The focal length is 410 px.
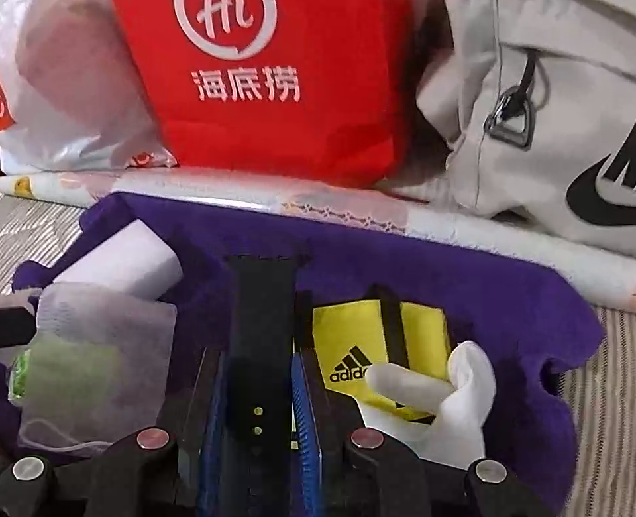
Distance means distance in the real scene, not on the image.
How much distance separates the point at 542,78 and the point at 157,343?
11.20 inches

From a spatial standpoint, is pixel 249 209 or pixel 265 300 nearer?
pixel 265 300

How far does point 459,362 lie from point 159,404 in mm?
158

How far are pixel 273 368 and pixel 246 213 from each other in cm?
16.9

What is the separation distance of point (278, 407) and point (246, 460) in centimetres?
1.8

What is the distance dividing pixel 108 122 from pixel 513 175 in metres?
0.36

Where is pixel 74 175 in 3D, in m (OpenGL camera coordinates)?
(-0.238, 0.083, -0.345)

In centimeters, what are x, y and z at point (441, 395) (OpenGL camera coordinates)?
(5.4, -5.8, -16.3)

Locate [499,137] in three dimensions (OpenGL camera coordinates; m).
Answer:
(0.118, 0.076, -0.235)

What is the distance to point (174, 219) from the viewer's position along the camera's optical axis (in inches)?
11.21

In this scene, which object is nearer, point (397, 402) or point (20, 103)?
point (397, 402)

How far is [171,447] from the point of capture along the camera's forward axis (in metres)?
0.07

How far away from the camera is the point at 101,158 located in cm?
35.4

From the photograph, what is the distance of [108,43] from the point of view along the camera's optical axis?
32.1cm

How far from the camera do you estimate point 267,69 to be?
0.27m

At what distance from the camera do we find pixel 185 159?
0.38 meters

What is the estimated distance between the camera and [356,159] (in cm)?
31.1

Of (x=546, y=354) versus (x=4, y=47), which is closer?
(x=546, y=354)

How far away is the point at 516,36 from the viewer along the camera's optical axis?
0.21 metres

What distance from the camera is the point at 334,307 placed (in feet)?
0.71

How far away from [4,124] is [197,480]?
1.391ft

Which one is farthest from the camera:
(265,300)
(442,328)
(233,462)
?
(442,328)

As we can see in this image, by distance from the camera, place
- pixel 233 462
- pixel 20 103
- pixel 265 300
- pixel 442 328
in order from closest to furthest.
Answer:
pixel 233 462, pixel 265 300, pixel 442 328, pixel 20 103
